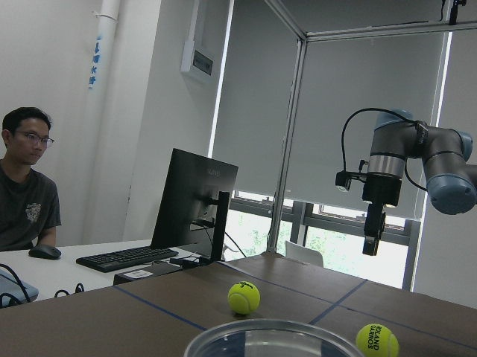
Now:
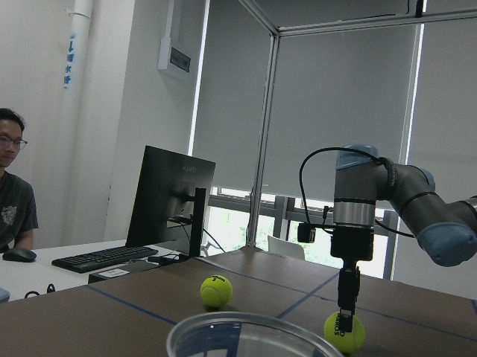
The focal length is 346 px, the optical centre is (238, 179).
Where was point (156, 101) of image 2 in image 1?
[177, 103]
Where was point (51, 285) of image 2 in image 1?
[79, 285]
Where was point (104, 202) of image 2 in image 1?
[124, 202]
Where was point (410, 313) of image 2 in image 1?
[440, 328]
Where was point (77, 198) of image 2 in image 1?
[97, 196]
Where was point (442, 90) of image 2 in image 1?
[469, 98]
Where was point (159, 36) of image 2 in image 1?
[182, 38]
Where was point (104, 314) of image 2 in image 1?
[134, 317]
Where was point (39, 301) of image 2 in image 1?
[70, 301]
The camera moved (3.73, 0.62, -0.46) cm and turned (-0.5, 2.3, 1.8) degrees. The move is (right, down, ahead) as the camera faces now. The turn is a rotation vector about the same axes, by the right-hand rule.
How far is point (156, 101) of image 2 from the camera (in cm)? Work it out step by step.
Match in image 1: (177, 103)
Lens distortion: small
Without the rotation = (177, 103) rotated by (0.5, -2.3, -1.8) degrees = (160, 101)
Shift in x = 160 − 156 = 4 px, too small to triangulate
Estimated depth ≈ 264.3 cm
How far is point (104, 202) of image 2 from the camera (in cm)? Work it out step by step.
Match in image 1: (124, 202)
Lens distortion: small
Without the rotation = (124, 202) rotated by (0.5, -2.3, -1.8) degrees = (109, 203)
Shift in x = 109 − 104 = 5 px, too small to triangulate
Estimated depth ≈ 233.5 cm
